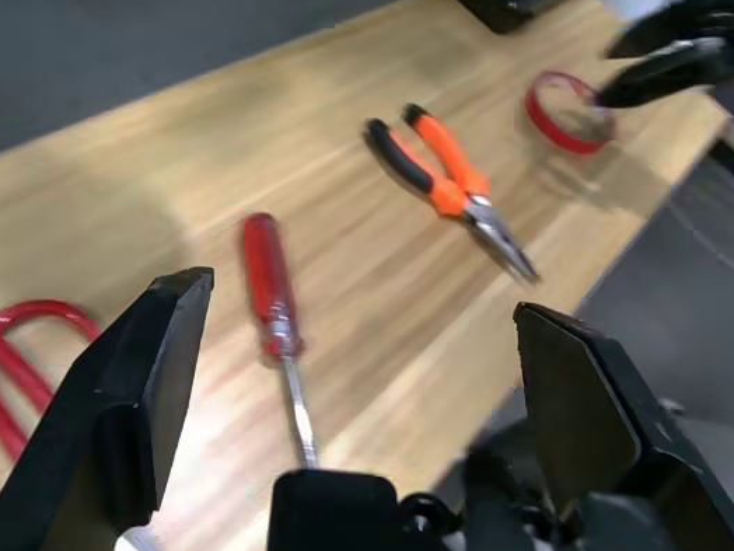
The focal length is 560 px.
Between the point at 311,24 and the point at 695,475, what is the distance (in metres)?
0.418

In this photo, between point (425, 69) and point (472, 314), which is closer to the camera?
point (472, 314)

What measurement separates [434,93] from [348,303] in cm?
22.8

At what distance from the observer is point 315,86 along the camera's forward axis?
0.425 m

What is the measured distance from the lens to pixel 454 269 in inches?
14.63

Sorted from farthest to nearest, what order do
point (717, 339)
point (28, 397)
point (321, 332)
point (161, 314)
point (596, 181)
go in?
point (717, 339) > point (596, 181) > point (321, 332) > point (28, 397) > point (161, 314)

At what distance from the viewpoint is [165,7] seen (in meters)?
0.301

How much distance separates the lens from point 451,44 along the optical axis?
0.509m

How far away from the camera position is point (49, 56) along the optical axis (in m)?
0.264

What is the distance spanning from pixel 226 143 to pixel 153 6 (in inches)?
3.85

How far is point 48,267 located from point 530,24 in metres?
0.509

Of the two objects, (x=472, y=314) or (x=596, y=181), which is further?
(x=596, y=181)

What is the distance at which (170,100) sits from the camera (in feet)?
1.167

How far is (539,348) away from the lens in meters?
0.116

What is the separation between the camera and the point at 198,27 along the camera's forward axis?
0.332 metres

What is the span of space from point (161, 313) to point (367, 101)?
0.374m

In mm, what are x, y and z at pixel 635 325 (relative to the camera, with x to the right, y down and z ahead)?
(596, 114, 1255)

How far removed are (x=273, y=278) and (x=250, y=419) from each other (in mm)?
79

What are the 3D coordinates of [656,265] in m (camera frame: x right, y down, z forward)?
(0.703, -0.023, 1.375)

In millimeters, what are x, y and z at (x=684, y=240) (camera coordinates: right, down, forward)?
(816, -90, 1457)

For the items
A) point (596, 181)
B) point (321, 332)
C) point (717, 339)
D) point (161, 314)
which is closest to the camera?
point (161, 314)

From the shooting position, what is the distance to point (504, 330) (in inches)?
14.05
